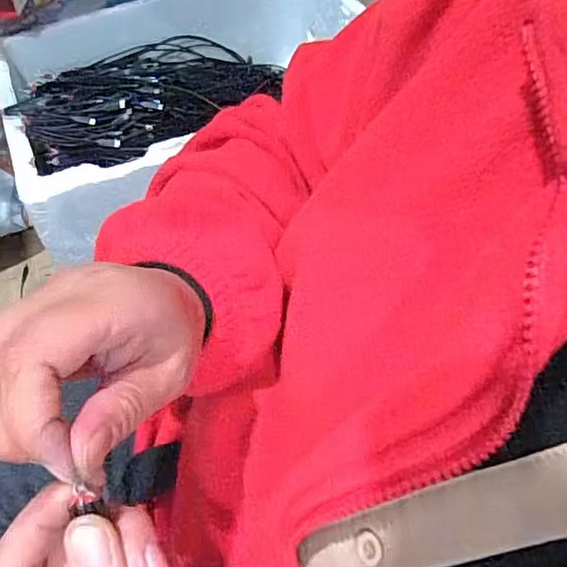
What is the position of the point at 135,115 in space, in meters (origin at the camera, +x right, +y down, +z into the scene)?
(-0.185, -0.210, 0.644)

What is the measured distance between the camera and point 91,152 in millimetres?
611

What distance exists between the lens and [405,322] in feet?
0.716

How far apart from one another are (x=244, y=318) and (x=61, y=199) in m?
0.375

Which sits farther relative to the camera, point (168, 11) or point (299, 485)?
point (168, 11)

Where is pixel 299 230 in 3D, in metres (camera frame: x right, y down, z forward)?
(0.007, -0.028, 0.284)

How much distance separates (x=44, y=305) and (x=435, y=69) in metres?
0.184

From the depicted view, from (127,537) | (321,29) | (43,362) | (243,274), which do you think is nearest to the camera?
(43,362)

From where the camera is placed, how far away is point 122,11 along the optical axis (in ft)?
2.376

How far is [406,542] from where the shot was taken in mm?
219

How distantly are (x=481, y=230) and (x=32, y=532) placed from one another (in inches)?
7.28

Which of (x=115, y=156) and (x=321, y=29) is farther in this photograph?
(x=321, y=29)

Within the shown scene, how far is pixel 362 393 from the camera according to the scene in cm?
21.9

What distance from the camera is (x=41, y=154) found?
23.25 inches

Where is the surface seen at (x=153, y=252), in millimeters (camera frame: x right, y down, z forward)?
(-67, -16, 274)

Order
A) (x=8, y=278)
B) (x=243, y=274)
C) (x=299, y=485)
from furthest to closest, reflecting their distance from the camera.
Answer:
(x=8, y=278) > (x=243, y=274) > (x=299, y=485)

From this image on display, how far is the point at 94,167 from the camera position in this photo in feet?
1.883

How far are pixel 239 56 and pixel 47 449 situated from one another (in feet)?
2.645

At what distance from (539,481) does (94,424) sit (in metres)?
0.146

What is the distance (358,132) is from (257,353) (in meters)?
0.124

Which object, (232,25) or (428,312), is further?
(232,25)

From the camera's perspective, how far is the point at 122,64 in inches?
26.45

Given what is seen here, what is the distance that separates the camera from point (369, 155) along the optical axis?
0.254 meters
